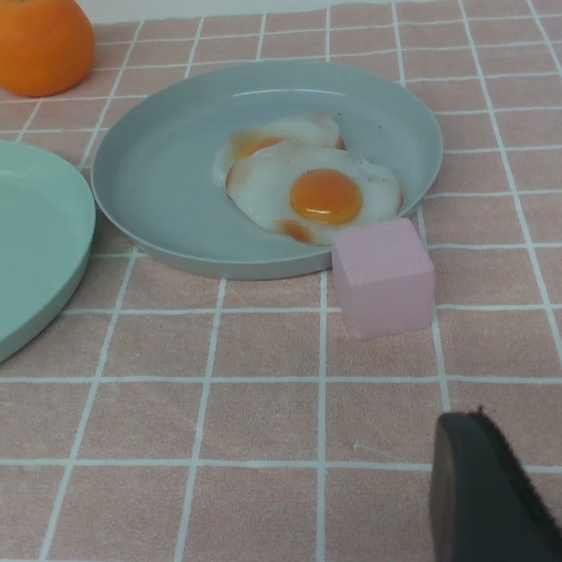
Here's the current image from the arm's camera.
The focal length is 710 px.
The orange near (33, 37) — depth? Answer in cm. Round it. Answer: About 44 centimeters.
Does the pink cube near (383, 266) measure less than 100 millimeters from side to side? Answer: Yes.
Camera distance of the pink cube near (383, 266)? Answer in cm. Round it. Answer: About 28 centimeters.
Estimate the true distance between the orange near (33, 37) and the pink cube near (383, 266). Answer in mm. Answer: About 290 millimeters.
